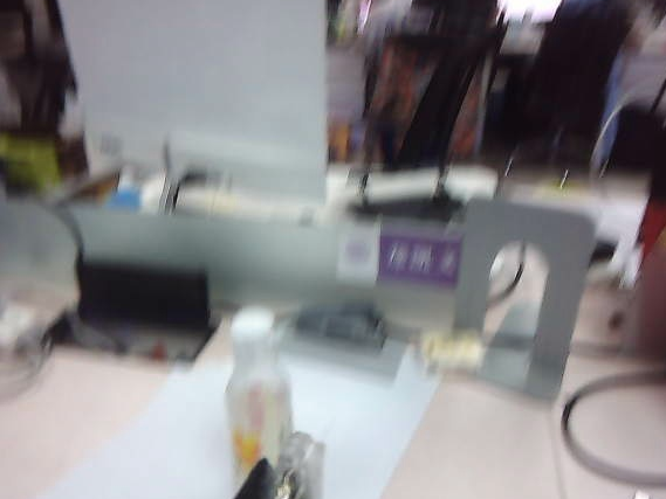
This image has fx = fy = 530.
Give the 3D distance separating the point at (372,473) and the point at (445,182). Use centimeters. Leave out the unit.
68.4

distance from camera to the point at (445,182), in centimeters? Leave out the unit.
111.0

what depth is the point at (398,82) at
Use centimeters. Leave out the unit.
319.0

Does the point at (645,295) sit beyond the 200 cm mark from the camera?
no

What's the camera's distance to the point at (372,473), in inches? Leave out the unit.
22.7

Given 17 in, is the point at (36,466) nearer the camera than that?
no

